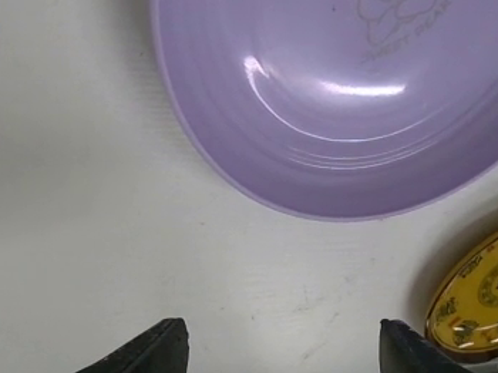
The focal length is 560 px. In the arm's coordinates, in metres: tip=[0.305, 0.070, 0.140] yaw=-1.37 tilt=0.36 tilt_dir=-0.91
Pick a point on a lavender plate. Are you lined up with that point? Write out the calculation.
Lavender plate: pixel (356, 66)
Going straight down, the gripper lands at: (206, 154)
Gap right in the picture ~ 0.072 m
Gap up in the picture ~ 0.017 m
Picture right, in the arm's axes = (cos(yaw), sin(yaw)) = (cos(-1.37), sin(-1.37)) = (0.199, -0.980)
Picture up, in the arm's axes = (-sin(yaw), cos(yaw)) = (0.980, 0.199)
Move = gap right * picture right + gap up * picture up = 0.072 * (0.199, -0.980) + 0.017 * (0.980, 0.199) = (0.031, -0.067) m
New position = tip + move = (0.305, 0.070) + (0.031, -0.067) = (0.336, 0.003) m
Distance to move = sqrt(0.031**2 + (-0.067)**2) = 0.074 m
Lined up (within 0.02 m)? 0.074 >= 0.02, so no
